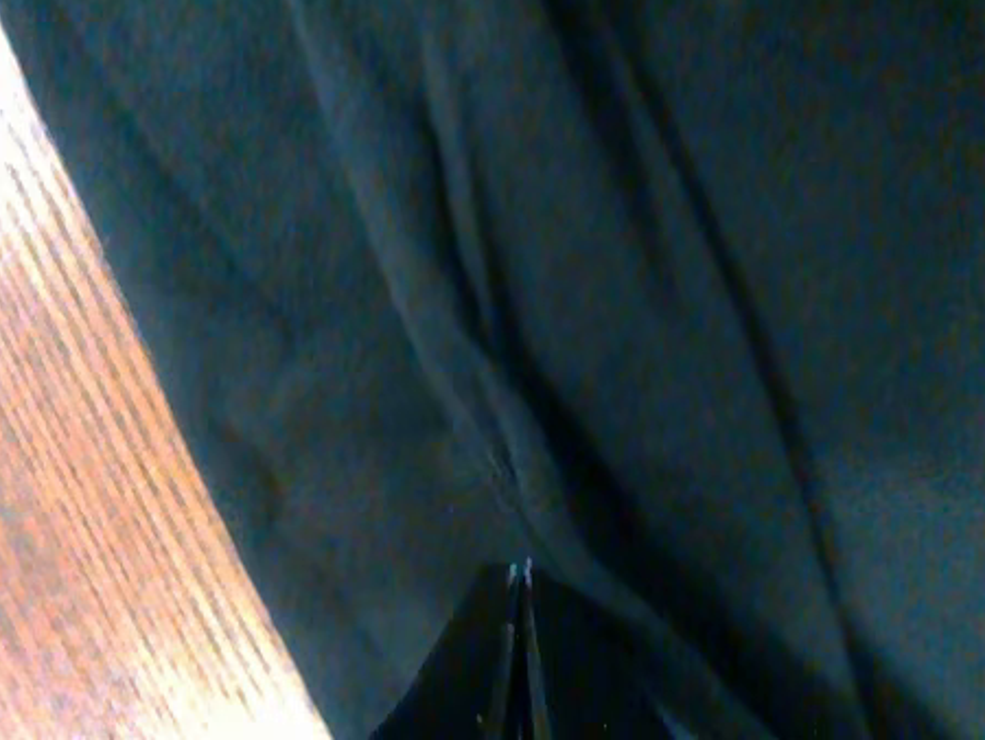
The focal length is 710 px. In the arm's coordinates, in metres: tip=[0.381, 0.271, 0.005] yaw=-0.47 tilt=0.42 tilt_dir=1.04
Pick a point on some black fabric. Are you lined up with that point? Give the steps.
Black fabric: at (666, 266)
Going straight down, the gripper lands at: (513, 573)
Error right in the image ≈ 0.021 m
Error up in the image ≈ 0.047 m
Image right, in the arm's axes = (cos(yaw), sin(yaw)) = (cos(-0.47), sin(-0.47)) = (0.892, -0.453)
Image up, in the arm's axes = (-sin(yaw), cos(yaw)) = (0.453, 0.892)
Move = error right * image right + error up * image up = 0.021 * (0.892, -0.453) + 0.047 * (0.453, 0.892) = (0.040, 0.032) m
New position = tip + move = (0.381, 0.271) + (0.040, 0.032) = (0.421, 0.303) m
Length of the move = sqrt(0.040^2 + 0.032^2) = 0.051 m
Lined up (within 0.02 m)? 0.051 >= 0.02, so no
